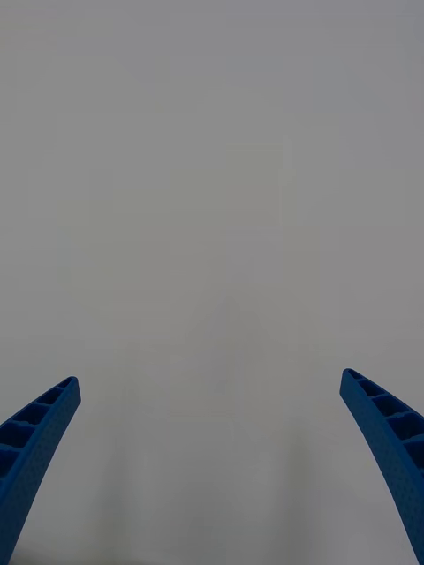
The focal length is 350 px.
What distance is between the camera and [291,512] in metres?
0.253

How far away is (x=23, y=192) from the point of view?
0.287 meters

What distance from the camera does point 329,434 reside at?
25.0 cm

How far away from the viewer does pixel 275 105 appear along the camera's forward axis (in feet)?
0.946

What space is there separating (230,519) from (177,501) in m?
0.042

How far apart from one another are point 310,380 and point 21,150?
11.82 inches

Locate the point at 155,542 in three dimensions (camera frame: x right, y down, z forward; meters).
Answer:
(-0.041, 0.197, 0.262)

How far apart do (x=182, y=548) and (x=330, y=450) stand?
0.134 meters

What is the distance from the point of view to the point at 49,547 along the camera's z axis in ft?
0.905

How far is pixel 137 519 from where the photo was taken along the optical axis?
0.263 metres

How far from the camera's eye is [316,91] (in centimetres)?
28.9

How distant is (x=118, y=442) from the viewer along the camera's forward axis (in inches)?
10.37

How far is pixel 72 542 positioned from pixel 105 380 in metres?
0.134

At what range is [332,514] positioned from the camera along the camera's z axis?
0.823ft

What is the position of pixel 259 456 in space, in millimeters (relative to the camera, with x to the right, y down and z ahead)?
(37, 127, 255)

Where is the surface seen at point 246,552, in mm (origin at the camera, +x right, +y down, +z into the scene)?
(28, 198, 253)

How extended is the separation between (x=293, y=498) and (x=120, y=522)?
133 mm
